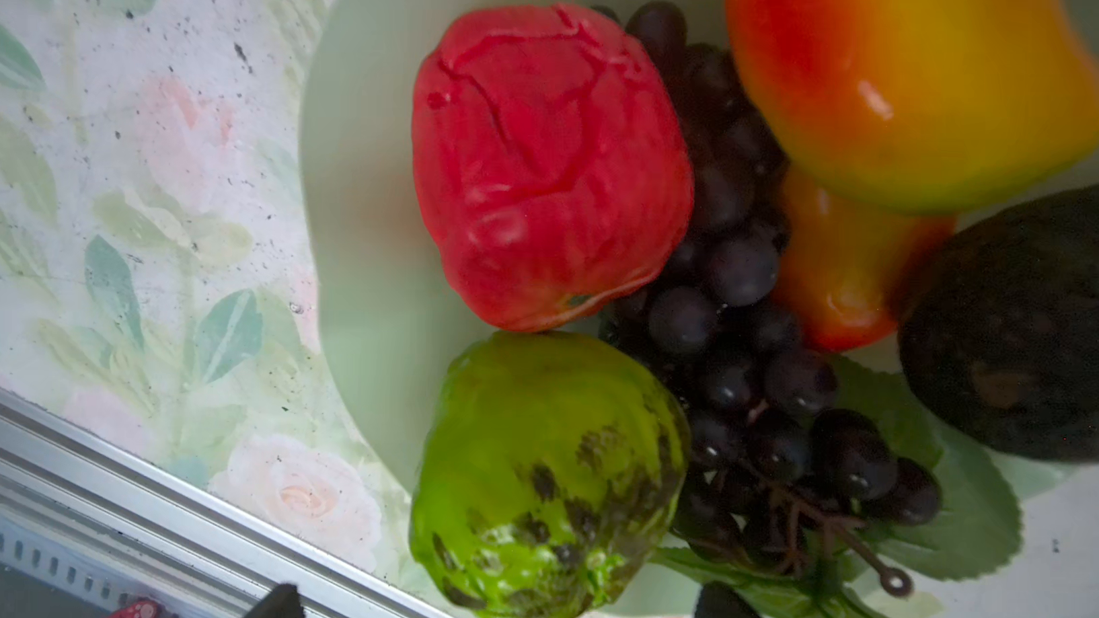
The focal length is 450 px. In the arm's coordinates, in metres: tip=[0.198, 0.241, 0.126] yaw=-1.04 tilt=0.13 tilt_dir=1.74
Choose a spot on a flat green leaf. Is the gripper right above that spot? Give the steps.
Flat green leaf: at (970, 524)
Where the gripper would land: (494, 604)
Gap right in the image ≈ 0.128 m
Gap up in the image ≈ -0.008 m, after correcting for the viewing angle (in raw pixels, the point is above the landing spot)
Image right, in the arm's axes = (cos(yaw), sin(yaw)) = (cos(-1.04), sin(-1.04)) = (0.506, -0.862)
Image up, in the arm's axes = (-sin(yaw), cos(yaw)) = (0.862, 0.506)
Move = gap right × image right + gap up × image up = 0.128 × (0.506, -0.862) + (-0.008) × (0.862, 0.506) = (0.058, -0.114) m
New position = tip + move = (0.198, 0.241) + (0.058, -0.114) = (0.256, 0.127) m
Length of the move = √(0.058² + (-0.114)²) = 0.128 m
Lined up (within 0.02 m)? 0.128 ≥ 0.02, so no
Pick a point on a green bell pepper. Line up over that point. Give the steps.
Green bell pepper: at (545, 481)
Where the gripper would land: (494, 604)
Gap right in the image ≈ 0.009 m
Gap up in the image ≈ 0.026 m
Image right, in the arm's axes = (cos(yaw), sin(yaw)) = (cos(-1.04), sin(-1.04)) = (0.506, -0.862)
Image up, in the arm's axes = (-sin(yaw), cos(yaw)) = (0.862, 0.506)
Move = gap right × image right + gap up × image up = 0.009 × (0.506, -0.862) + 0.026 × (0.862, 0.506) = (0.027, 0.005) m
New position = tip + move = (0.198, 0.241) + (0.027, 0.005) = (0.225, 0.246) m
Length of the move = √(0.027² + 0.005²) = 0.027 m
Already lined up (within 0.02 m)? 0.027 ≥ 0.02, so no
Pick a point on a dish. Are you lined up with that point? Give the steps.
Dish: at (368, 237)
Where the gripper would land: (494, 604)
Gap right in the image ≈ -0.042 m
Gap up in the image ≈ 0.061 m
Image right, in the arm's axes = (cos(yaw), sin(yaw)) = (cos(-1.04), sin(-1.04)) = (0.506, -0.862)
Image up, in the arm's axes = (-sin(yaw), cos(yaw)) = (0.862, 0.506)
Move = gap right × image right + gap up × image up = -0.042 × (0.506, -0.862) + 0.061 × (0.862, 0.506) = (0.031, 0.067) m
New position = tip + move = (0.198, 0.241) + (0.031, 0.067) = (0.229, 0.308) m
Length of the move = √(0.031² + 0.067²) = 0.074 m
Lined up (within 0.02 m)? 0.074 ≥ 0.02, so no
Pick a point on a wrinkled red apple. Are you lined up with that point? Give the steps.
Wrinkled red apple: at (545, 161)
Where the gripper would land: (494, 604)
Gap right in the image ≈ 0.007 m
Gap up in the image ≈ 0.081 m
Image right, in the arm's axes = (cos(yaw), sin(yaw)) = (cos(-1.04), sin(-1.04)) = (0.506, -0.862)
Image up, in the arm's axes = (-sin(yaw), cos(yaw)) = (0.862, 0.506)
Move = gap right × image right + gap up × image up = 0.007 × (0.506, -0.862) + 0.081 × (0.862, 0.506) = (0.073, 0.035) m
New position = tip + move = (0.198, 0.241) + (0.073, 0.035) = (0.271, 0.276) m
Length of the move = √(0.073² + 0.035²) = 0.081 m
Lined up (within 0.02 m)? 0.081 ≥ 0.02, so no
